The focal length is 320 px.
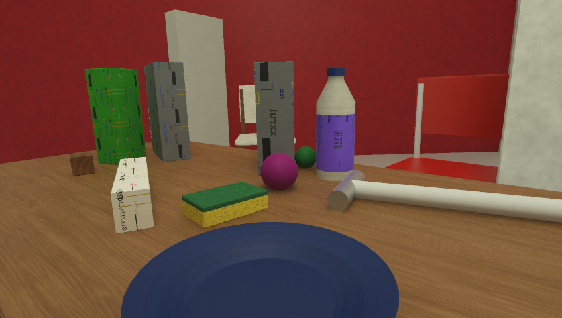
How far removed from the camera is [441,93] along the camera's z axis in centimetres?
147.1

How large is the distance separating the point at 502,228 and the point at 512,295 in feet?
0.433

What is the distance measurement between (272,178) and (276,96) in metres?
0.159

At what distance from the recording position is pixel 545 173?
3.078ft

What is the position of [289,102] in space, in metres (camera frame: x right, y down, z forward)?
(0.014, -0.097, 0.546)

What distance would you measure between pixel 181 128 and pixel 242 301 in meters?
0.552

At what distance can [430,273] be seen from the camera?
26.1 centimetres

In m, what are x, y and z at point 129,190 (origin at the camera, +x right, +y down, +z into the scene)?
(-0.164, 0.034, 0.345)

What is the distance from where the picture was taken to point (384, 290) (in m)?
0.209

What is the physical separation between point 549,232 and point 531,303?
0.149m

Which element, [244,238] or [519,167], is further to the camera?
[519,167]

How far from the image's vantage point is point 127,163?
0.476 metres

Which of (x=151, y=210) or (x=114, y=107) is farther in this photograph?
(x=114, y=107)

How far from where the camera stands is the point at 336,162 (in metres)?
0.524

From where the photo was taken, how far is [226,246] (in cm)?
28.8

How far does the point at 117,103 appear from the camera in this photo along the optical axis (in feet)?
2.159

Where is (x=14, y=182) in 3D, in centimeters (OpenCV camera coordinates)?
(-47.3, 4.2, 56.6)

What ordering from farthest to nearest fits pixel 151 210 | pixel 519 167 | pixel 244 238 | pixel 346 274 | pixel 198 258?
pixel 519 167 → pixel 151 210 → pixel 244 238 → pixel 198 258 → pixel 346 274

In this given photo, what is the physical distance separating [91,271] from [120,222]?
77 mm

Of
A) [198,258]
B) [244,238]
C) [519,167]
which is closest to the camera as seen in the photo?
[198,258]

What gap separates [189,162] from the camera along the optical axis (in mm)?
695

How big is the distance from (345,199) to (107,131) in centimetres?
54.3

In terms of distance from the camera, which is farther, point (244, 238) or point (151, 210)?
point (151, 210)
